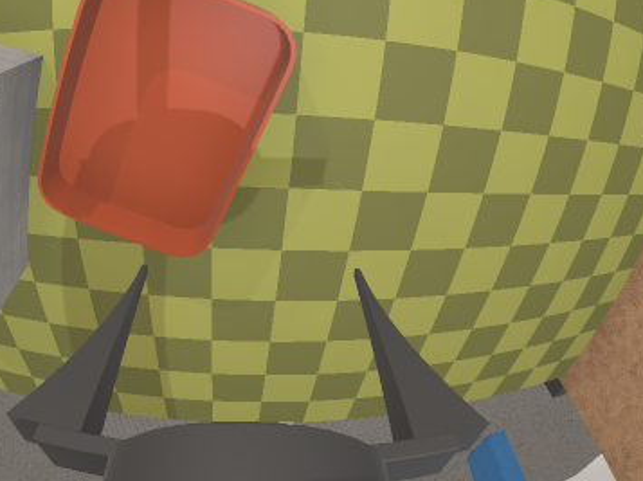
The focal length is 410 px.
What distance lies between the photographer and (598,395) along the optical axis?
481mm

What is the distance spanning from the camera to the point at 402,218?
1.028ft

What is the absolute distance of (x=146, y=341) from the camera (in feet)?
1.146

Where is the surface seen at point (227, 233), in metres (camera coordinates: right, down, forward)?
(-0.069, -0.005, 0.293)

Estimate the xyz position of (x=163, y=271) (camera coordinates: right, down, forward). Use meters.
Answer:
(-0.124, 0.027, 0.304)

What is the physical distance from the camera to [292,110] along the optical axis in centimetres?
24.8

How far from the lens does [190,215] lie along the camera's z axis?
276 millimetres

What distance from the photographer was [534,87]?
27.0cm

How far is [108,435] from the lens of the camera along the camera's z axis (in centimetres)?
161.0

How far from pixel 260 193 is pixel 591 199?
1.069ft

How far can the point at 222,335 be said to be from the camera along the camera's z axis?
35.6 centimetres

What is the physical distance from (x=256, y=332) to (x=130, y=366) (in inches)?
5.51

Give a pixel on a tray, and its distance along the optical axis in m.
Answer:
[159, 107], 0.227 m

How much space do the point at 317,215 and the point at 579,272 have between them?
33.0cm
